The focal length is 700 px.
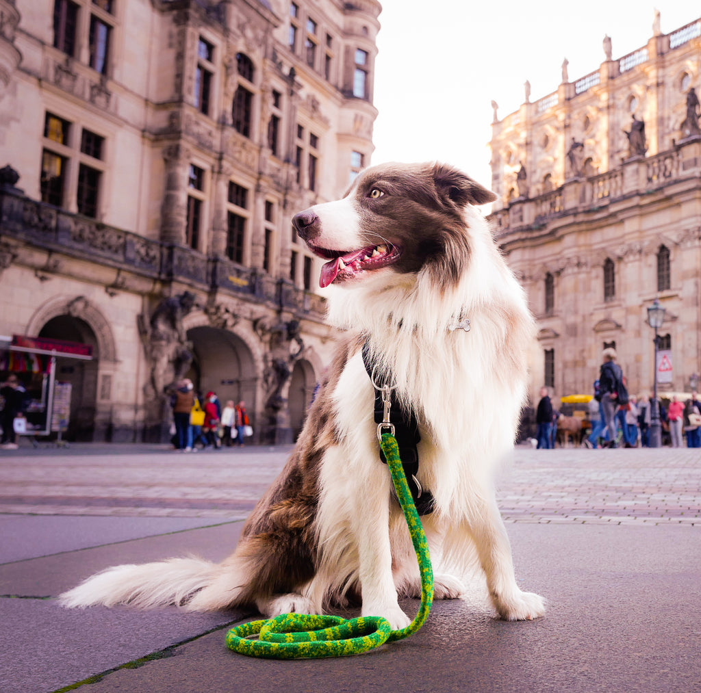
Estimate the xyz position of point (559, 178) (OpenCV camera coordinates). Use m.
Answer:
(15.43, -12.42, 51.69)

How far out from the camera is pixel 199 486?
8.40 m

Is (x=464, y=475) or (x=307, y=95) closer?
(x=464, y=475)

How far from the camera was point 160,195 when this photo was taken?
24656 millimetres

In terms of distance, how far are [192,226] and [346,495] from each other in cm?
2531

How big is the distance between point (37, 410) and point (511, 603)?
64.9ft

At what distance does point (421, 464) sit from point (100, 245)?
21094 millimetres

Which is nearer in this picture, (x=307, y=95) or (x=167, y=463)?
(x=167, y=463)

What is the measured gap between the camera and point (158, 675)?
69.4 inches

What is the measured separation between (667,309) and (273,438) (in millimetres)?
20942

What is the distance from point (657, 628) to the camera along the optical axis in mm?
2137

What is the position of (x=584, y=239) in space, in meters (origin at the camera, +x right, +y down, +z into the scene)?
(13.50, -6.19, 40.34)

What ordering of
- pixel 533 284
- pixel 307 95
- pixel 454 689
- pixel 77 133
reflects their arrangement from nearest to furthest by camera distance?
pixel 454 689, pixel 77 133, pixel 307 95, pixel 533 284

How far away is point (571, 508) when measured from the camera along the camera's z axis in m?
5.81

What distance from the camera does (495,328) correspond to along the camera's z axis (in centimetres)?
232

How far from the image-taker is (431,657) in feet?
6.28

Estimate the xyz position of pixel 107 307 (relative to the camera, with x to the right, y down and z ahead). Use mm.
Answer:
(-7614, -1224, 21984)

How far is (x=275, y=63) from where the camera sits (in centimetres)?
2992

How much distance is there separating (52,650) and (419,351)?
1.39 metres

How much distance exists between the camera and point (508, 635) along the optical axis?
84.4 inches

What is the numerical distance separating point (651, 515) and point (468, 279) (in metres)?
3.67

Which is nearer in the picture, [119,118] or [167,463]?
[167,463]

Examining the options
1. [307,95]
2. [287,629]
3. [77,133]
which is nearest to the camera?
[287,629]
